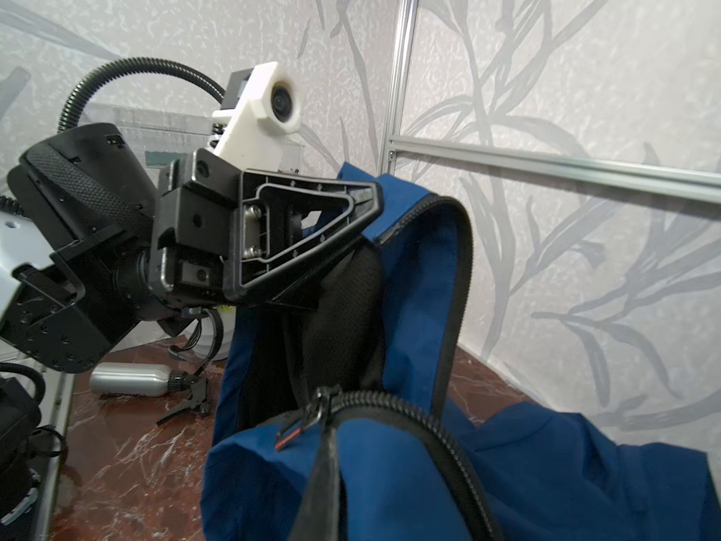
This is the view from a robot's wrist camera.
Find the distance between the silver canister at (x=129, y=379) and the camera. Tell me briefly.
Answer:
Roughly 45.6 cm.
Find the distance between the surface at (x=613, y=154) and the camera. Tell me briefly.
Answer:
Roughly 49.1 cm.
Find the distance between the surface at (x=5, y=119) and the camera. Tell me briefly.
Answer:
Roughly 42.3 cm.
